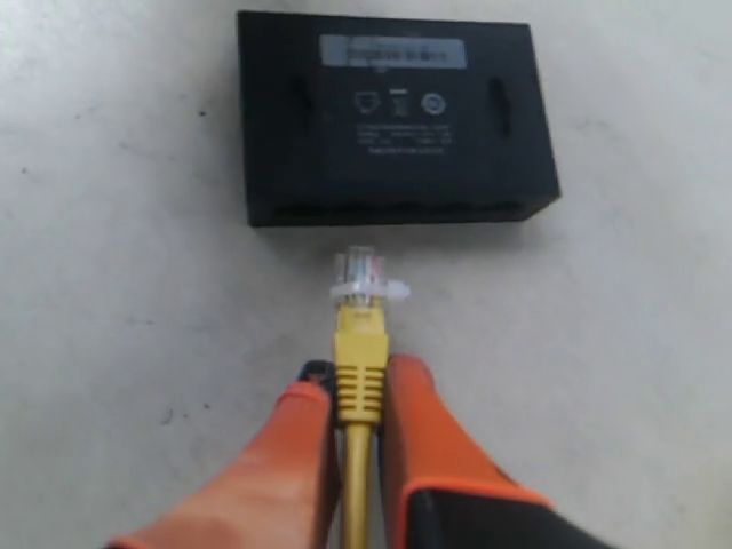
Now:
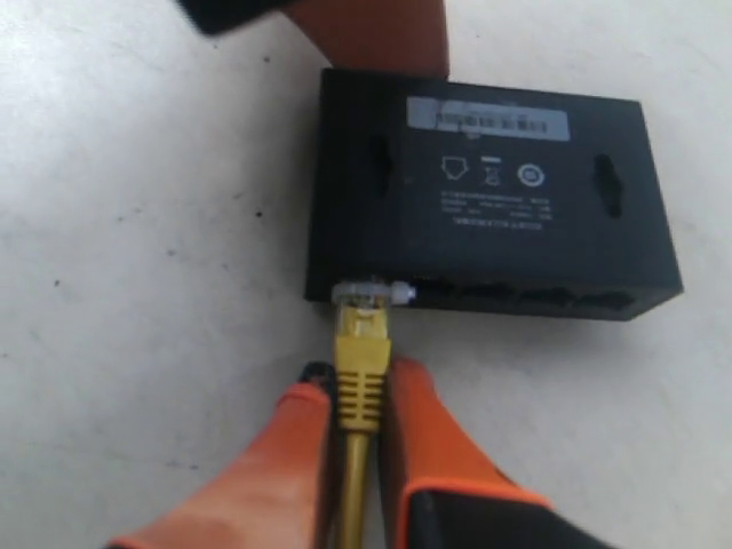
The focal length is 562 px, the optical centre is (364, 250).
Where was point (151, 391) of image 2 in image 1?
[111, 262]
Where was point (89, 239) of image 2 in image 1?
[50, 135]
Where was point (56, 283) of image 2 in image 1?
[23, 171]
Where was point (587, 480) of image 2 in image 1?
[493, 335]
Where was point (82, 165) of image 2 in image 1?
[41, 70]
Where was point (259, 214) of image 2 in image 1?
[202, 113]
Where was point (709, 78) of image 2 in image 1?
out of view
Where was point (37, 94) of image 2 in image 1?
out of view
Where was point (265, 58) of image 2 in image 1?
out of view
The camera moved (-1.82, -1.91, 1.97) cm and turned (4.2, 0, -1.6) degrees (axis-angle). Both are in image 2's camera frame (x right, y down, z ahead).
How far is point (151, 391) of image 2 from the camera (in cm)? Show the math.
In image 1: (111, 262)
Lens distortion: small
With the camera's turn undone = (111, 262) rotated by (-4.2, 0, 1.6) degrees = (109, 296)
Disparity in y = 296 - 391 = -95 px
Pixels from centre = 296 - 250 = 46 px
Depth = (focal length * move down - pixels from centre * move ahead) / disparity = (562 * (-1.91) - 46 * 1.97) / (-95) = (-1073.42 - 90.62) / (-95) = -1164.04 / (-95) = 12.3 cm
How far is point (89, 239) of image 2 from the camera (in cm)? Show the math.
In image 1: (50, 135)
Lens distortion: small
With the camera's turn undone = (50, 135) rotated by (-4.2, 0, 1.6) degrees = (57, 169)
Disparity in y = 169 - 239 = -70 px
Pixels from centre = 169 - 250 = -81 px
Depth = (focal length * move down - pixels from centre * move ahead) / disparity = (562 * (-1.91) - (-81) * 1.97) / (-70) = (-1073.42 - (-159.57)) / (-70) = -913.85 / (-70) = 13.1 cm
